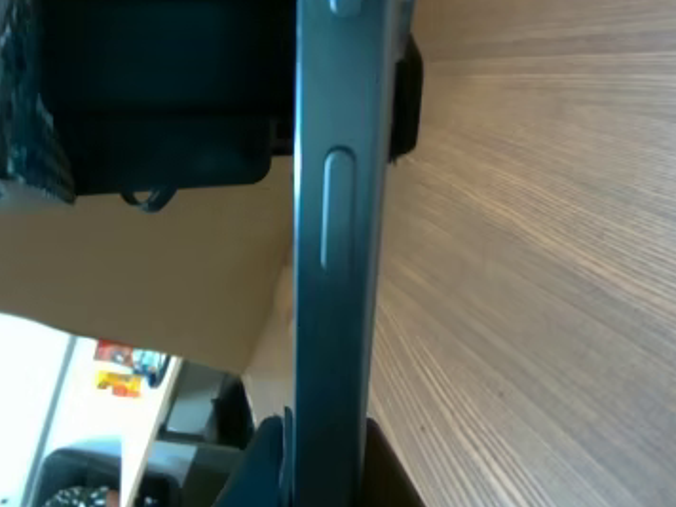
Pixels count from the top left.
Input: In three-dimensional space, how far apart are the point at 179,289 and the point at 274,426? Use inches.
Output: 31.7 inches.
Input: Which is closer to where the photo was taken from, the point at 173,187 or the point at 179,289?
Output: The point at 173,187.
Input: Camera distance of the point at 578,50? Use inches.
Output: 16.9 inches.
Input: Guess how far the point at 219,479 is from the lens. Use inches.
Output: 99.3 inches.
